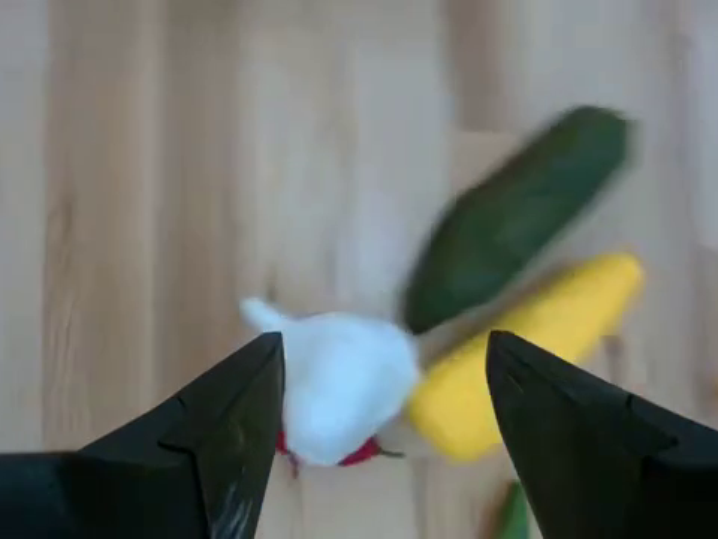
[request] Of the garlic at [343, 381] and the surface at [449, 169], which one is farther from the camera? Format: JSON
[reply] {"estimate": "surface at [449, 169]"}
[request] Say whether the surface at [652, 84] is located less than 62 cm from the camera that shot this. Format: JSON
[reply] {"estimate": true}
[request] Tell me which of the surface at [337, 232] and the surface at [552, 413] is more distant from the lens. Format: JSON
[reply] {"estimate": "surface at [337, 232]"}
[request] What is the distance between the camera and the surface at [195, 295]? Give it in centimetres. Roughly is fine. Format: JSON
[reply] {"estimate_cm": 20}
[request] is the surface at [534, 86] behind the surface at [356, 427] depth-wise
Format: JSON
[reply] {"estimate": true}
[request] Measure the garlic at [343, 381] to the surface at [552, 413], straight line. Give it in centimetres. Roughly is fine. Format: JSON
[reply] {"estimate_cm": 9}
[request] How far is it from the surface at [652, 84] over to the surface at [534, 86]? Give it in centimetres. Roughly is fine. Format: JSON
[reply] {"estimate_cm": 6}
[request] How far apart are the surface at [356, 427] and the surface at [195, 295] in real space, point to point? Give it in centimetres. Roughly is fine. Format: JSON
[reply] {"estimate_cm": 9}
